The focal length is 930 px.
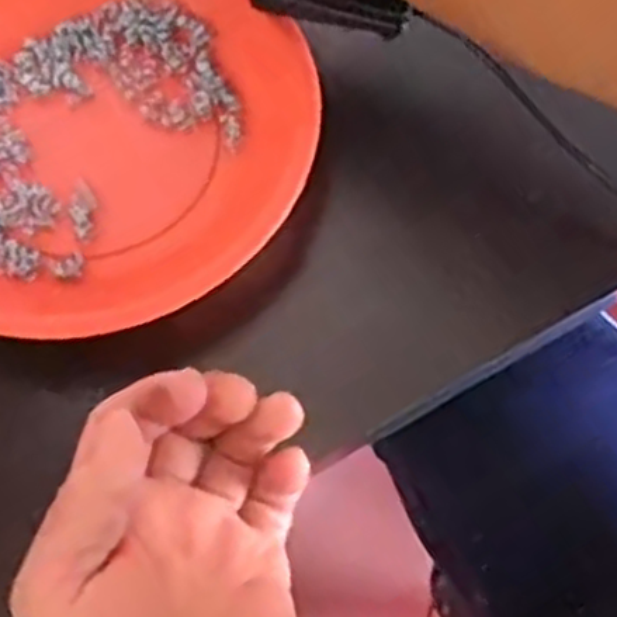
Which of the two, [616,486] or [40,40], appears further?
[616,486]

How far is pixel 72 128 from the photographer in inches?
16.12

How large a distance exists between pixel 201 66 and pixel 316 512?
0.834 m

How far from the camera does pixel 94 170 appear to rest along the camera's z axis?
1.313 feet

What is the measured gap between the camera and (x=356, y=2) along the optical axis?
36.8cm

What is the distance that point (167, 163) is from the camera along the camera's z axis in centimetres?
40.4

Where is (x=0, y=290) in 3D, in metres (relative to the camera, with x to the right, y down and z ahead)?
(-0.123, -0.007, 0.371)

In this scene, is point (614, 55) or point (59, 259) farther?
point (59, 259)

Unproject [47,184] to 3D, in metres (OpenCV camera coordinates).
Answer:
(-0.113, -0.053, 0.397)

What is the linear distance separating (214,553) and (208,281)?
0.340 feet

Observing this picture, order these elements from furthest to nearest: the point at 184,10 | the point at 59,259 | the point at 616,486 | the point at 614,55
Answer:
1. the point at 616,486
2. the point at 184,10
3. the point at 59,259
4. the point at 614,55

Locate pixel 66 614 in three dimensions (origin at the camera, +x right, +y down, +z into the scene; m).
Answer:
(-0.064, 0.080, 0.249)

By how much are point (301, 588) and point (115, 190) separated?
2.738 feet

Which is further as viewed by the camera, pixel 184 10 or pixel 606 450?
pixel 606 450

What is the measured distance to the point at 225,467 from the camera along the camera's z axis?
1.065ft

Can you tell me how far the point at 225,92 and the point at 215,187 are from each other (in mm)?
46

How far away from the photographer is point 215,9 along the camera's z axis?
41.5cm

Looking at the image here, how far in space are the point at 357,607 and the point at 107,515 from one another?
891mm

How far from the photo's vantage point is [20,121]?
412 mm

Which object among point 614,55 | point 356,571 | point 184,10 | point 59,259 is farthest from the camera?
point 356,571

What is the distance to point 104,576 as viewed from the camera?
26.3 centimetres

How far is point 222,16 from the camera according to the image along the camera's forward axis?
1.355 ft

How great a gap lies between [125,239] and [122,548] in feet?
0.507
